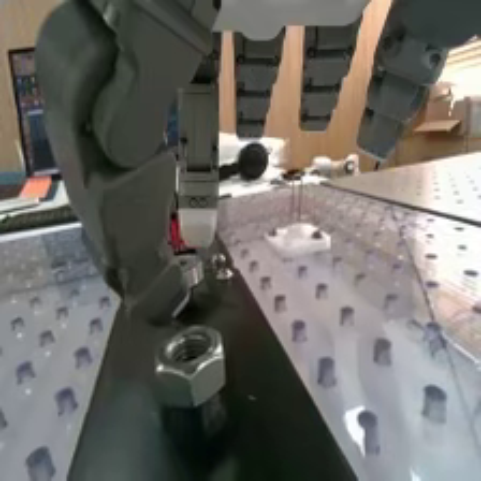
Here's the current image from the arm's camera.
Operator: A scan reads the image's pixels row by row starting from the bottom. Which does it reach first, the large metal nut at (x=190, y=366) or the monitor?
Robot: The large metal nut.
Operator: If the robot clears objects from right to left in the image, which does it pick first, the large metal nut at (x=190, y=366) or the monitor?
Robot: The large metal nut.
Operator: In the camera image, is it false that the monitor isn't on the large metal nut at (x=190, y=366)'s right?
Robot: No.
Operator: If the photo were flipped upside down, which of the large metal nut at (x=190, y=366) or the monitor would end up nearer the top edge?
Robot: The large metal nut.
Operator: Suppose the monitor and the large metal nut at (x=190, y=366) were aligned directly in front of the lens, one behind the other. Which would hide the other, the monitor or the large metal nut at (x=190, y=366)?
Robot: The large metal nut.
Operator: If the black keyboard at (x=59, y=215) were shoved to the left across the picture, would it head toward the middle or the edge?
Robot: The edge.
